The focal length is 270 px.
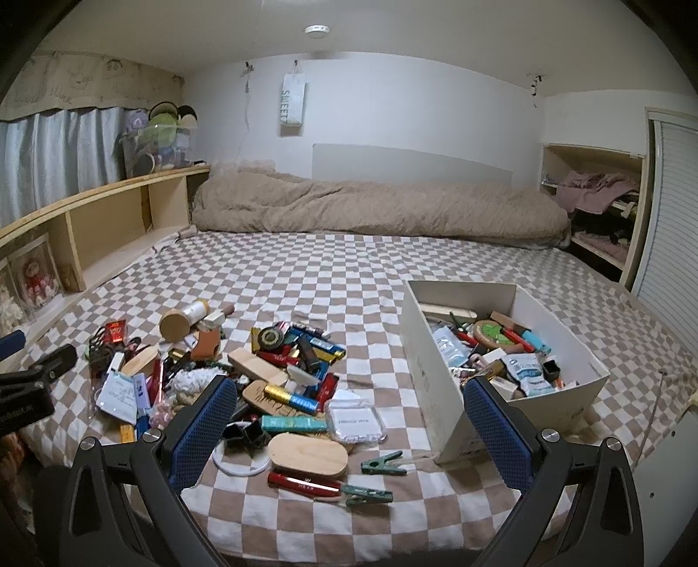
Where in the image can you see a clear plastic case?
(355, 421)

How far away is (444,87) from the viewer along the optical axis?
1.07m

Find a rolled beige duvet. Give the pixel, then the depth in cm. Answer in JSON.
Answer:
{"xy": [371, 210], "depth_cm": 113.5}

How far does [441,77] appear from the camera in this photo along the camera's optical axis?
3.407 ft

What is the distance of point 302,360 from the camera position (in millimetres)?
442

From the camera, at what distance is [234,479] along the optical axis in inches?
9.38

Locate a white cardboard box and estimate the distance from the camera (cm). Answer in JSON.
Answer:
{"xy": [441, 379], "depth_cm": 29.3}

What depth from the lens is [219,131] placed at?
1.17m

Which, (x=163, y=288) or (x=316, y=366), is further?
(x=163, y=288)

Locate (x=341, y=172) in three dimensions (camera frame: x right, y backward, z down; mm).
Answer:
(-53, -1317, -674)

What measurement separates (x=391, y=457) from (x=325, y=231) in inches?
40.08

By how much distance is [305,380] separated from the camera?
370 millimetres

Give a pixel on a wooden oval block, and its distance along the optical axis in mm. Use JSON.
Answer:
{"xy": [308, 456], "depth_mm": 259}

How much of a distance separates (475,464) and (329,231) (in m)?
1.05

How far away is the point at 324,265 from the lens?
0.83 metres

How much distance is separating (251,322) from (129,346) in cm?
27.5

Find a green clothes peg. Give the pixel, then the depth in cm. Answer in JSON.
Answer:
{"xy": [383, 465], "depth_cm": 26.6}

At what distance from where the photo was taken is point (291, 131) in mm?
1207

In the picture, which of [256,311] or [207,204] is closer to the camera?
[256,311]

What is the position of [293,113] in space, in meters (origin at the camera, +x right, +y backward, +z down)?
(-0.287, -1.078, -0.925)

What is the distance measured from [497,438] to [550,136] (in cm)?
185.4

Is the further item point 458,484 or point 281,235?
point 281,235
